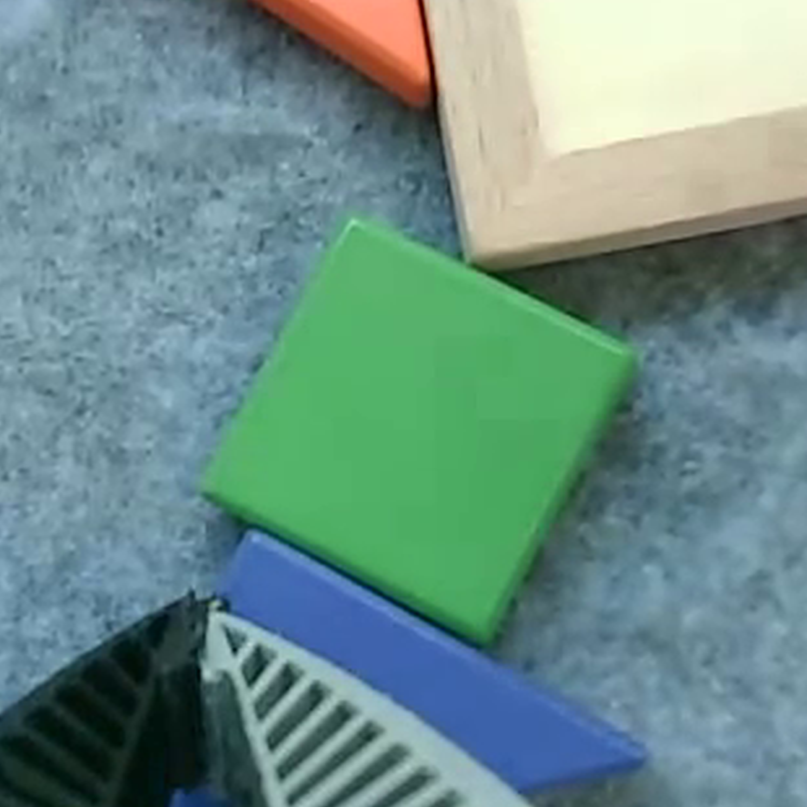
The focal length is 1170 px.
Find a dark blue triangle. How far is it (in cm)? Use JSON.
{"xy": [524, 732], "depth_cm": 12.1}
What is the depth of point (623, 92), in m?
0.13
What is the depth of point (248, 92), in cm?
14.0
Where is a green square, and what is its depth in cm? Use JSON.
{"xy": [428, 410], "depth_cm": 12.5}
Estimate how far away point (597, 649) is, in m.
0.13
